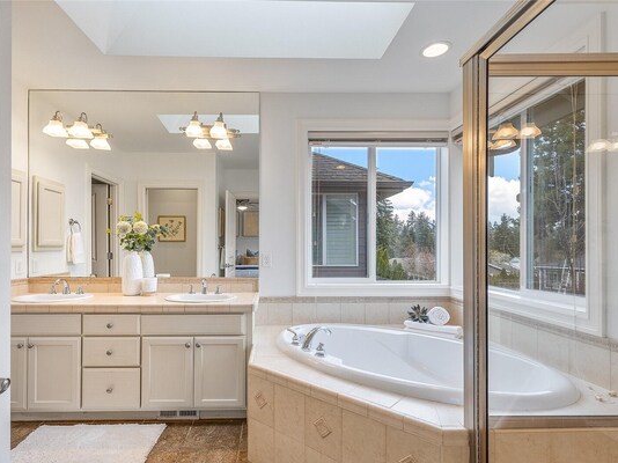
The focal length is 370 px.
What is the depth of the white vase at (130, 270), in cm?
275.2
